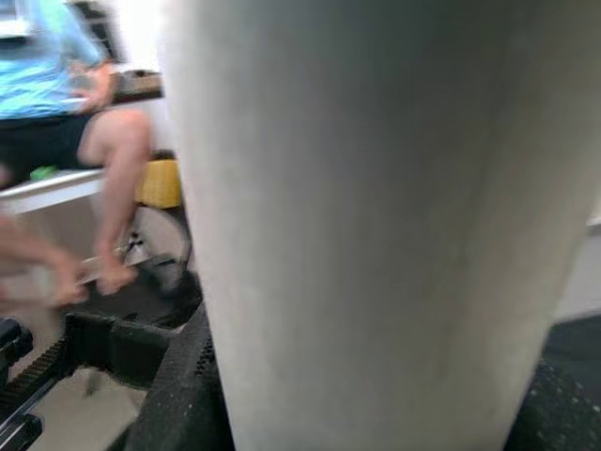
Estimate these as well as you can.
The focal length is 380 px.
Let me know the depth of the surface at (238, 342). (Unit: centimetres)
5.8 centimetres
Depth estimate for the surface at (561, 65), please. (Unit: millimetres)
38 millimetres
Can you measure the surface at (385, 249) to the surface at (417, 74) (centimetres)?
1.9 centimetres
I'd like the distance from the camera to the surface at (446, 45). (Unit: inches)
1.4 inches
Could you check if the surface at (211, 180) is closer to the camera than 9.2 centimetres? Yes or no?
yes
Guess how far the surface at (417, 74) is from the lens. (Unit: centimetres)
3.8 centimetres
